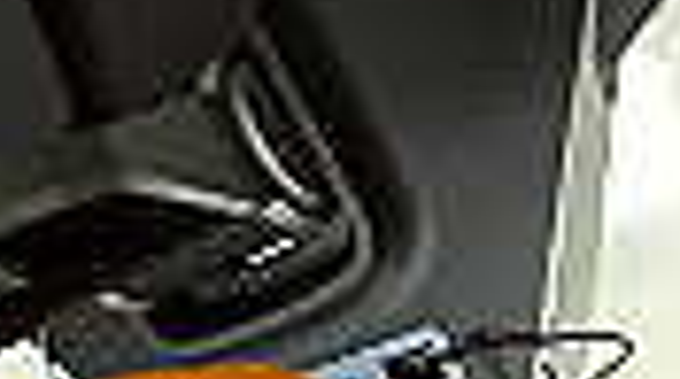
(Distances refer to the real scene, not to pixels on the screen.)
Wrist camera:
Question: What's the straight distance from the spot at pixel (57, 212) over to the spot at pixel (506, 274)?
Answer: 26.2 cm

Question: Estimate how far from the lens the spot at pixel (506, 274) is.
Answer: 43.2 cm

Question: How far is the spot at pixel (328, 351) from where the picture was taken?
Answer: 48.2 cm

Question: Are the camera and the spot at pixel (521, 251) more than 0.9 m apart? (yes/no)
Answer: No

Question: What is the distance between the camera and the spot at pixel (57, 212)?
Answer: 32.0 cm

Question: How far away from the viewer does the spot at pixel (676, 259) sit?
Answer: 69.7 cm

